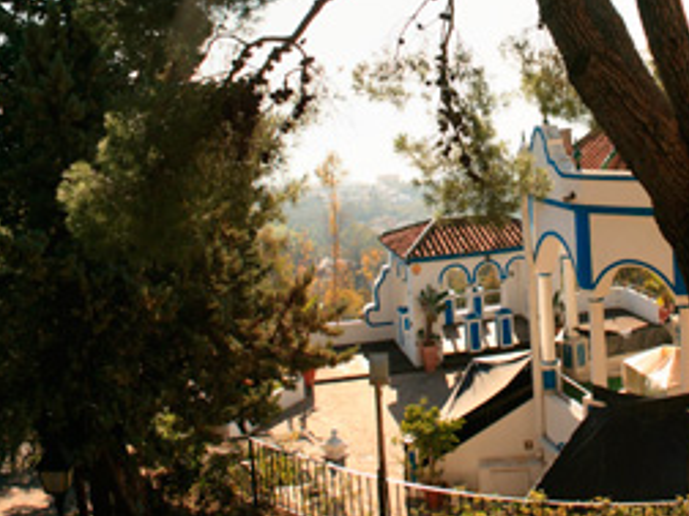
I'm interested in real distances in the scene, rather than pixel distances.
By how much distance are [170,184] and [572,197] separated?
8877mm

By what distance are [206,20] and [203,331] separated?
16.8ft

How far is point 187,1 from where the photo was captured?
5.93 m

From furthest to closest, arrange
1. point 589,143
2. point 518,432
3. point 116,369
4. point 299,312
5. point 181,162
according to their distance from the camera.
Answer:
point 589,143
point 518,432
point 299,312
point 116,369
point 181,162

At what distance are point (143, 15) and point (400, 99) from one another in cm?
198

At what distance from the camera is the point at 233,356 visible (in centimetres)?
1095

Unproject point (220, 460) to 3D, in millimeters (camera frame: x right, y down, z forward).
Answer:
(-1199, 1944, 11350)

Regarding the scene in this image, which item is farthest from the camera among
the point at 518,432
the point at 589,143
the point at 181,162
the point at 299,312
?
the point at 589,143

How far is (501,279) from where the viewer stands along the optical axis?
1021 inches

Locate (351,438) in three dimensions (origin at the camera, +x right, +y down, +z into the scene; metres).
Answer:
(0.04, 2.56, 17.19)

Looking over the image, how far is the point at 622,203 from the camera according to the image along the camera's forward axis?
45.4 ft

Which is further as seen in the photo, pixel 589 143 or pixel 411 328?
pixel 411 328

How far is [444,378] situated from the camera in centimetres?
2168

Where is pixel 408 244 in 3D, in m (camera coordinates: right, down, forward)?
(1.21, -0.29, 25.23)

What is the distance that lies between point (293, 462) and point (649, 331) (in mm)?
9915

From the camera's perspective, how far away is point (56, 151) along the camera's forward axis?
10324mm

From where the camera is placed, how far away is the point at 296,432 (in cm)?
1723

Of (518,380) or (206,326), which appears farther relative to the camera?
(518,380)

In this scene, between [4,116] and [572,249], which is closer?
[4,116]

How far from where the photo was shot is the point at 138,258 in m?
6.31

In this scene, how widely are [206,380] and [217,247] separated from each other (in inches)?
48.5

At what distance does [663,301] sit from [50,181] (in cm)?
1910

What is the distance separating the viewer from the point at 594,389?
13876 millimetres
